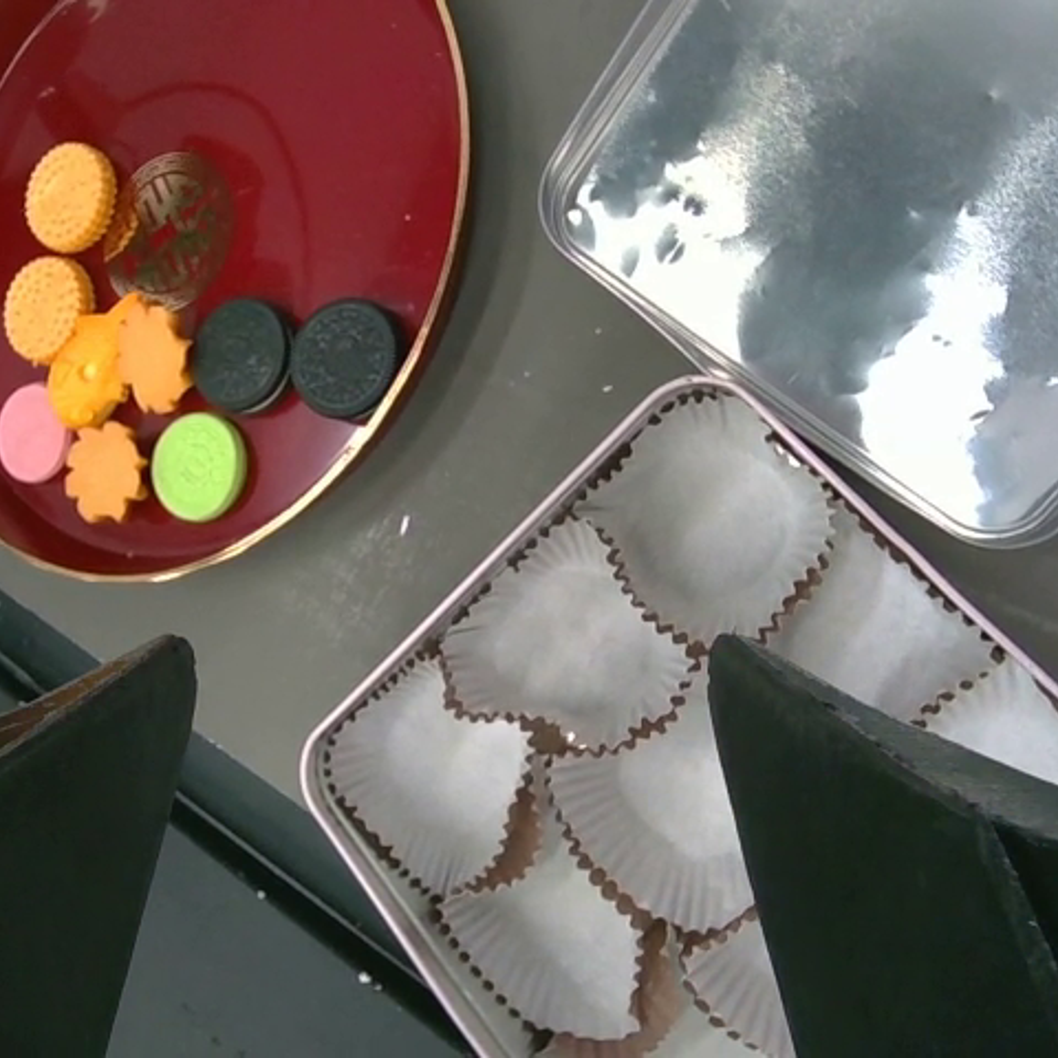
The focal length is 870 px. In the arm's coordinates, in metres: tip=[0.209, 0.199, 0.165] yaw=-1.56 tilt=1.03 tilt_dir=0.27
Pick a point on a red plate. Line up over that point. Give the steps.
Red plate: pixel (311, 115)
Where the gripper would land: (622, 640)
Offset right in the picture ≈ -0.123 m
Offset up in the picture ≈ 0.206 m
Picture right, in the arm's axes = (cos(yaw), sin(yaw)) = (cos(-1.56), sin(-1.56)) = (0.011, -1.000)
Picture up, in the arm's axes = (-sin(yaw), cos(yaw)) = (1.000, 0.011)
Move = offset right · picture right + offset up · picture up = -0.123 · (0.011, -1.000) + 0.206 · (1.000, 0.011) = (0.205, 0.125) m
Target = tip + move = (0.209, 0.199) + (0.205, 0.125) = (0.414, 0.324) m
Length of the move = √(0.205² + 0.125²) = 0.240 m
Lined up to begin with (within 0.02 m)? 0.240 ≥ 0.02, so no
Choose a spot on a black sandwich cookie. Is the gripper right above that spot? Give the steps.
Black sandwich cookie: pixel (347, 353)
Where the gripper would land: (622, 640)
Offset right in the picture ≈ -0.099 m
Offset up in the picture ≈ 0.103 m
Picture right, in the arm's axes = (cos(yaw), sin(yaw)) = (cos(-1.56), sin(-1.56)) = (0.011, -1.000)
Picture up, in the arm's axes = (-sin(yaw), cos(yaw)) = (1.000, 0.011)
Move = offset right · picture right + offset up · picture up = -0.099 · (0.011, -1.000) + 0.103 · (1.000, 0.011) = (0.102, 0.100) m
Target = tip + move = (0.209, 0.199) + (0.102, 0.100) = (0.311, 0.299) m
Length of the move = √(0.102² + 0.100²) = 0.143 m
Lined up (within 0.02 m)? 0.143 ≥ 0.02, so no
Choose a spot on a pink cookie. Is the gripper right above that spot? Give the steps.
Pink cookie: pixel (34, 441)
Where the gripper would land: (622, 640)
Offset right in the picture ≈ -0.266 m
Offset up in the picture ≈ 0.085 m
Picture right, in the arm's axes = (cos(yaw), sin(yaw)) = (cos(-1.56), sin(-1.56)) = (0.011, -1.000)
Picture up, in the arm's axes = (-sin(yaw), cos(yaw)) = (1.000, 0.011)
Move = offset right · picture right + offset up · picture up = -0.266 · (0.011, -1.000) + 0.085 · (1.000, 0.011) = (0.082, 0.267) m
Target = tip + move = (0.209, 0.199) + (0.082, 0.267) = (0.291, 0.466) m
Length of the move = √(0.082² + 0.267²) = 0.279 m
Lined up (within 0.02 m)? 0.279 ≥ 0.02, so no
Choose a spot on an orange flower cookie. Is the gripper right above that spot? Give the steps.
Orange flower cookie: pixel (106, 463)
Where the gripper would land: (622, 640)
Offset right in the picture ≈ -0.214 m
Offset up in the picture ≈ 0.069 m
Picture right, in the arm's axes = (cos(yaw), sin(yaw)) = (cos(-1.56), sin(-1.56)) = (0.011, -1.000)
Picture up, in the arm's axes = (-sin(yaw), cos(yaw)) = (1.000, 0.011)
Move = offset right · picture right + offset up · picture up = -0.214 · (0.011, -1.000) + 0.069 · (1.000, 0.011) = (0.067, 0.215) m
Target = tip + move = (0.209, 0.199) + (0.067, 0.215) = (0.276, 0.414) m
Length of the move = √(0.067² + 0.215²) = 0.225 m
Lined up (within 0.02 m)? 0.225 ≥ 0.02, so no
